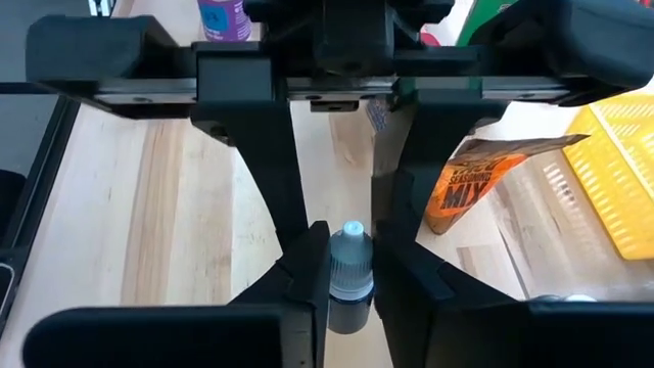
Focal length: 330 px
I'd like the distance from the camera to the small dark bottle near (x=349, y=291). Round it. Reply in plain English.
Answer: The z-distance from the camera to the small dark bottle near (x=349, y=291) is 4 inches.
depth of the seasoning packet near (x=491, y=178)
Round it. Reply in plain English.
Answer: The camera is separated from the seasoning packet near (x=491, y=178) by 9 inches.
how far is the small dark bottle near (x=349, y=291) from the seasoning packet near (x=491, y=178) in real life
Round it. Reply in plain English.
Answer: The segment joining the seasoning packet near (x=491, y=178) and the small dark bottle near (x=349, y=291) has a length of 7 inches.
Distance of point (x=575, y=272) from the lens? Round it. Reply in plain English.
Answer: Point (x=575, y=272) sits 11 inches from the camera.
